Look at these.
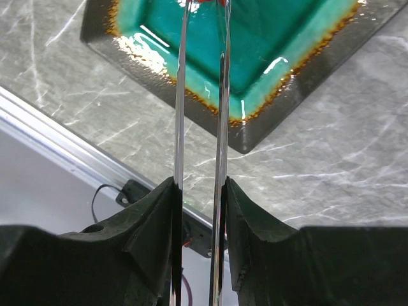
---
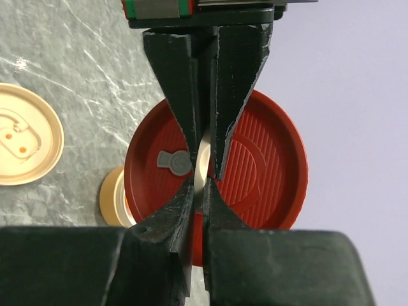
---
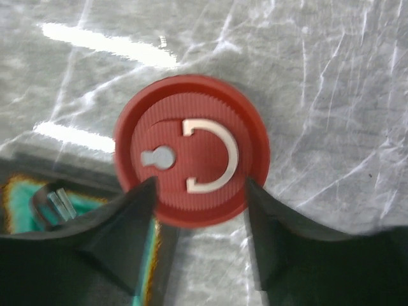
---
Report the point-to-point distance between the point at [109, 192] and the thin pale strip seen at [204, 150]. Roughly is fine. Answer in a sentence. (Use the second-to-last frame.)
It comes to 289 mm.
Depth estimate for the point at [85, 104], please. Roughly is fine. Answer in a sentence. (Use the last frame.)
I'd say 243 mm.
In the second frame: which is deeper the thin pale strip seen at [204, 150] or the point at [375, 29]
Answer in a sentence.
The point at [375, 29] is further away.
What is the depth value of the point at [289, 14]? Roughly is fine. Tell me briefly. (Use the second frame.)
586 mm or so.
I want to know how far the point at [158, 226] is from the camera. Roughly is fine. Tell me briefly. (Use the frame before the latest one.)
78 mm from the camera.
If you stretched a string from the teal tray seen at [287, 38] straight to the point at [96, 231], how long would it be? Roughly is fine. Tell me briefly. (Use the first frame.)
202 mm
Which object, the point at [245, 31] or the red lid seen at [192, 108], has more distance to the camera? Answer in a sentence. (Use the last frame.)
That's the point at [245, 31].
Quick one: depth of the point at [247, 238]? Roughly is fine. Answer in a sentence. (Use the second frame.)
Its depth is about 33 mm.
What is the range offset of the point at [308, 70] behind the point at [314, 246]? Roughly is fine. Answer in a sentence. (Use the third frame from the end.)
It's 174 mm deeper.
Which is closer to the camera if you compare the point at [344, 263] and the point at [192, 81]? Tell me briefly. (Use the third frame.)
Looks like the point at [344, 263].
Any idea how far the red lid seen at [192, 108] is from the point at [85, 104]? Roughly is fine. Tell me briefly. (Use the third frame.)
~129 mm
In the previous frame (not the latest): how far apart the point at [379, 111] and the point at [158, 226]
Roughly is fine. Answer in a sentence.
The distance is about 567 mm.
